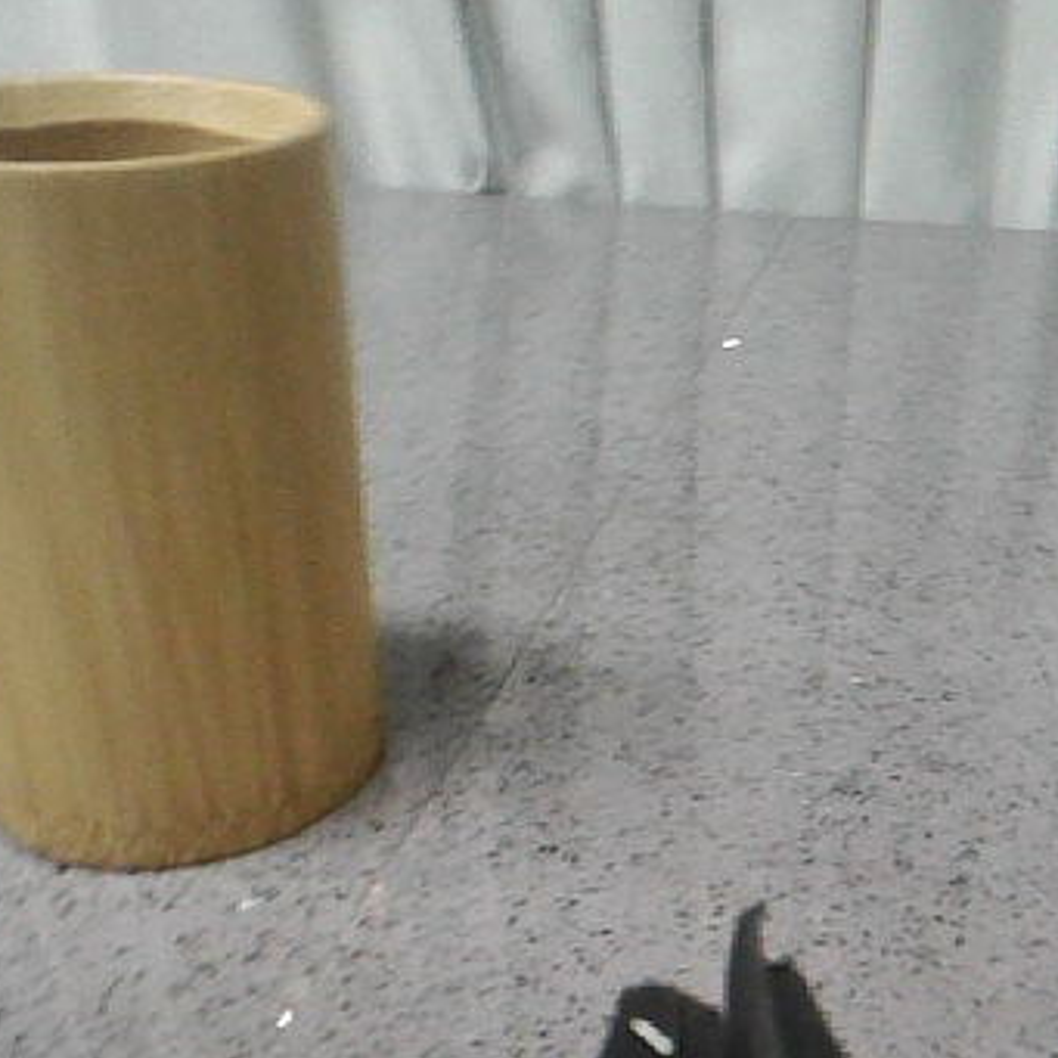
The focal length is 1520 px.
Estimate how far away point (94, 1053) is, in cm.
25.1
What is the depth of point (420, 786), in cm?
31.9
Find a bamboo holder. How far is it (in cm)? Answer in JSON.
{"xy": [100, 255], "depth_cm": 23.7}
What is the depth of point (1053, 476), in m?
0.47
